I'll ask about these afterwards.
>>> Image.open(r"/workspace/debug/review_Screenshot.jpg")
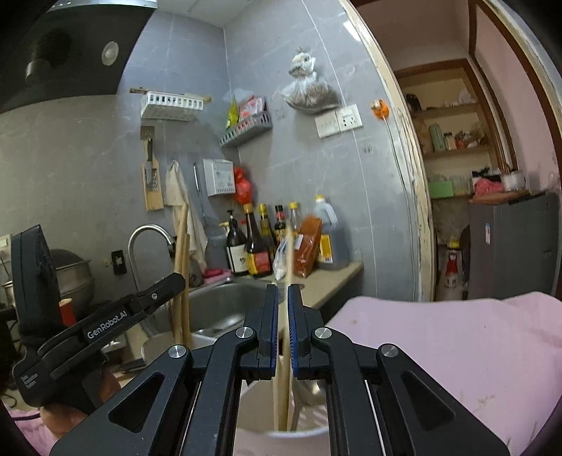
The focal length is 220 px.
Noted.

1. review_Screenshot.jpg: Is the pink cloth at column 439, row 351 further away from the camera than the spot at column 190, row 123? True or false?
false
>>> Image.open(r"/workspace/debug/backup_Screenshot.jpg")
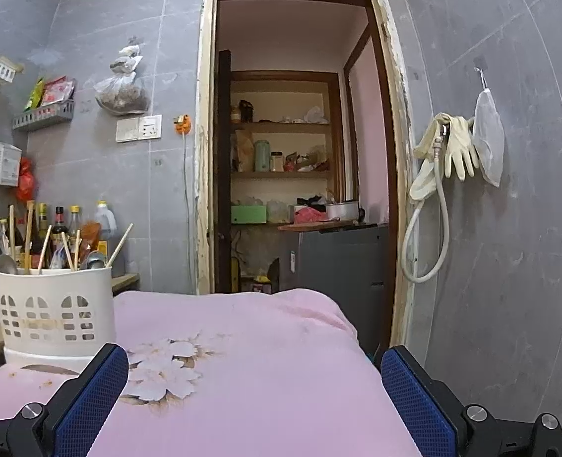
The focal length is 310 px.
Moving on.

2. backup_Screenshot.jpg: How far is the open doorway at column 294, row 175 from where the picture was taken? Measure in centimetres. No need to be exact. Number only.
232
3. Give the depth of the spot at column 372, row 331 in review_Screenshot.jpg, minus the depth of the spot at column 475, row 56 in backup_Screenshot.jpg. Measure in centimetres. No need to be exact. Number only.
-37
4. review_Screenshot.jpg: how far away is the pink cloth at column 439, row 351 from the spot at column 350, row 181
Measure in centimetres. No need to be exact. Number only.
60
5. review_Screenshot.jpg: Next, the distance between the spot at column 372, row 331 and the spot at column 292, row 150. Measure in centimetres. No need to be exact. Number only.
72
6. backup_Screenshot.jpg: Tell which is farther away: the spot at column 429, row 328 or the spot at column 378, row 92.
spot at column 378, row 92
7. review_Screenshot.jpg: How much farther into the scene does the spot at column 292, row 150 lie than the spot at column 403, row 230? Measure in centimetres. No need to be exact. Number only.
21
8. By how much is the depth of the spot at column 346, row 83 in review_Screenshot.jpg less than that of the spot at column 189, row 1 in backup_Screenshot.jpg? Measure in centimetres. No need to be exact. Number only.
33
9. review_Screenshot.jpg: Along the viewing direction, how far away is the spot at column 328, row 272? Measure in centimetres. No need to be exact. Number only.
69
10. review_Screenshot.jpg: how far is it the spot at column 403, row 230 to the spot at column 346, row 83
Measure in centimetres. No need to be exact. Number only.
55
